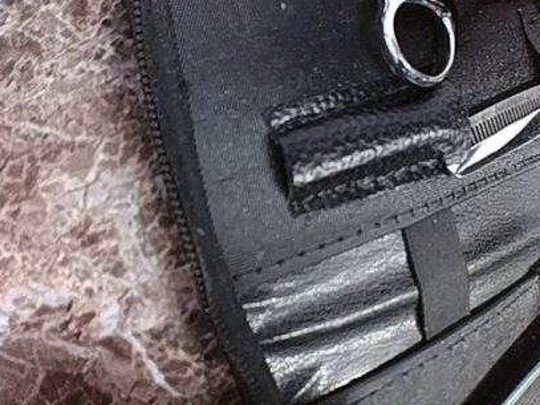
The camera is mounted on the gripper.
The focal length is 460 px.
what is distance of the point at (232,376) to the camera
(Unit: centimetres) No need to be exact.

Approximately 9 centimetres

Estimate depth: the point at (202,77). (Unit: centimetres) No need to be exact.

Approximately 9 centimetres

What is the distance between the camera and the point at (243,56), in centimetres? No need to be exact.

Approximately 9 centimetres

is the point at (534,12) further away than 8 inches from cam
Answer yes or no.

No

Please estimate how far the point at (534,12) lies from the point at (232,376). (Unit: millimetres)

Approximately 153 millimetres

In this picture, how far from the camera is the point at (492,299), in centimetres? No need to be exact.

Approximately 12 centimetres

